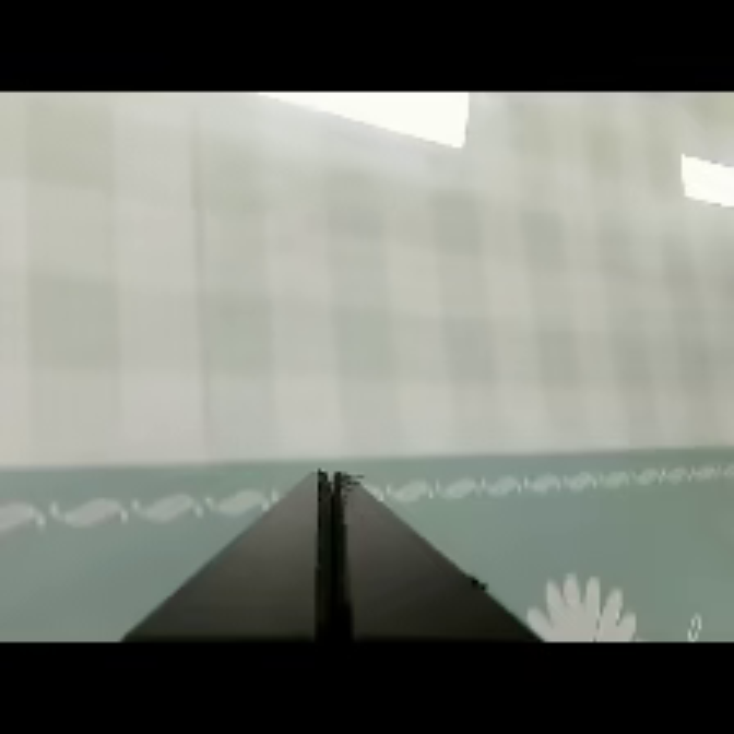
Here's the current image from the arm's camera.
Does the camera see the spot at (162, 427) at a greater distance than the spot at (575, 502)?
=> No.
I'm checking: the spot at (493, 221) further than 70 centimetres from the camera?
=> No.
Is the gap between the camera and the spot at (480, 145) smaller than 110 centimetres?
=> Yes.
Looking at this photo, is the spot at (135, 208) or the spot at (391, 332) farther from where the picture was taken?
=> spot at (391, 332)
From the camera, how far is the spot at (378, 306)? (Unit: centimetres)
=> 42.3
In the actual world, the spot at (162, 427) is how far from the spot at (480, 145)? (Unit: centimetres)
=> 27.5
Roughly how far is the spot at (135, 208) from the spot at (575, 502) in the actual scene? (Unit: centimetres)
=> 30.4
